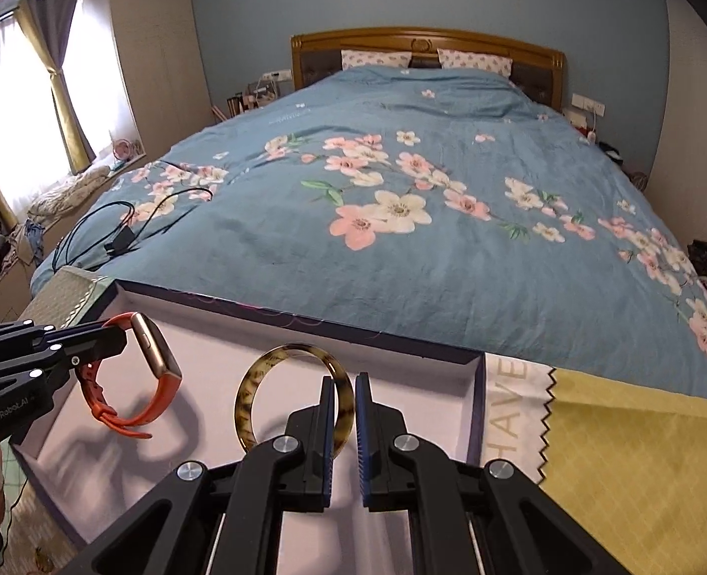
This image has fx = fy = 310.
Q: Is the separation between the spot at (x=131, y=267) and the camera under 200 mm?
A: nope
Q: the spot at (x=453, y=268) vs the spot at (x=129, y=105), which is further away
Tell me briefly.
A: The spot at (x=129, y=105) is deeper.
Q: Less than 200 mm from the camera: is that where the spot at (x=325, y=274) is?
A: nope
Q: Camera-to-spot at (x=274, y=98) range? Tell me briefly.
A: I'd estimate 1989 mm.
Q: Guess how far the spot at (x=307, y=297) is from the lens. Tell me briefly.
A: Close to 359 mm.
Q: Please estimate how far the spot at (x=143, y=276) lies from the spot at (x=131, y=267). Tell me briefly.
A: Just about 51 mm.
